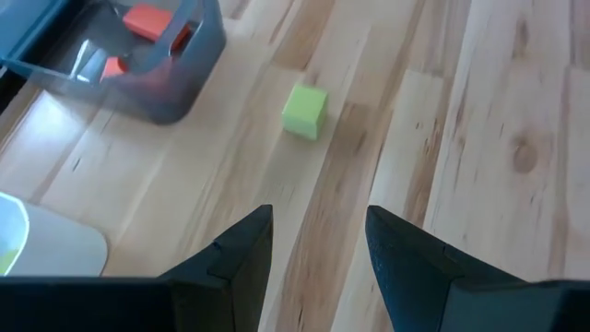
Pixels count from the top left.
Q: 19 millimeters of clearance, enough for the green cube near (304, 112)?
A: no
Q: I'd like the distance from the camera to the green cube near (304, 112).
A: approximately 234 millimeters
